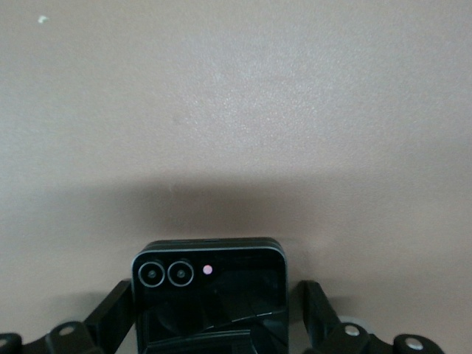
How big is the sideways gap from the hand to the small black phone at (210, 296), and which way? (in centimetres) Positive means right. -0.2
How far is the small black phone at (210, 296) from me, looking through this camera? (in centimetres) 13.0
